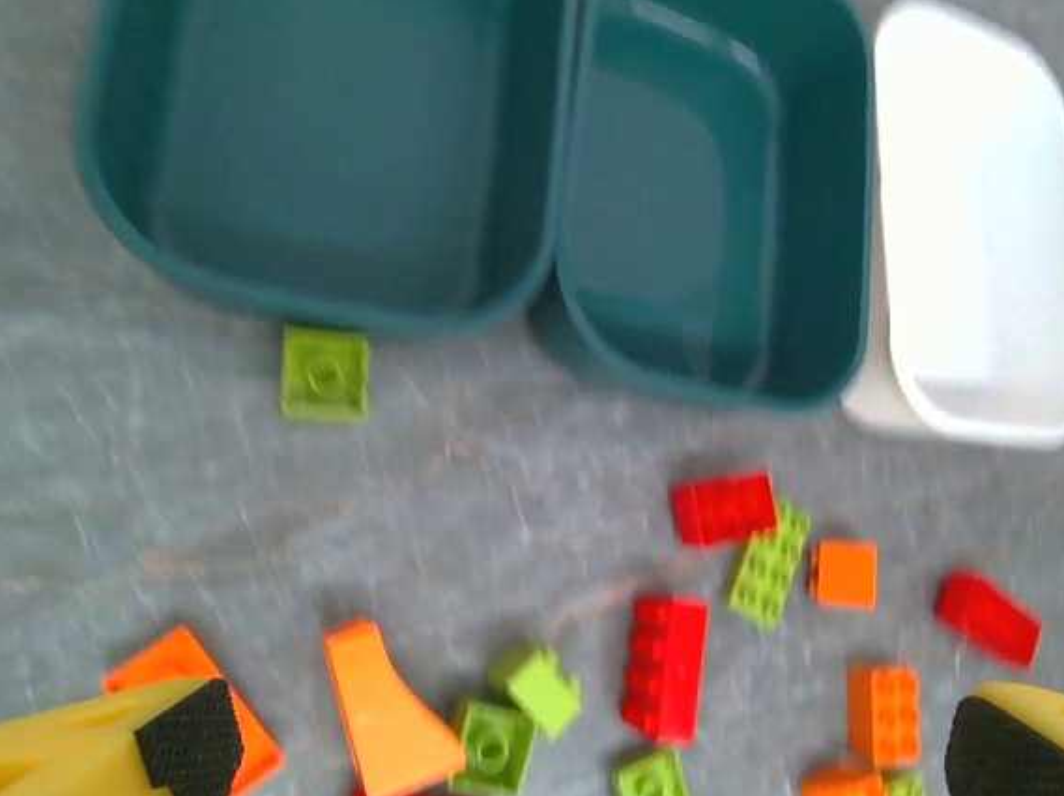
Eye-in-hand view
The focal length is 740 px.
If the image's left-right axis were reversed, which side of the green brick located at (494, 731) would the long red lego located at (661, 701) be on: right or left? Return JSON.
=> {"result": "left"}
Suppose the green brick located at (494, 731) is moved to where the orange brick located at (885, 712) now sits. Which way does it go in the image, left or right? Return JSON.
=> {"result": "right"}
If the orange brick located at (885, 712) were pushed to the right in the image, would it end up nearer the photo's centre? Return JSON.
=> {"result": "no"}
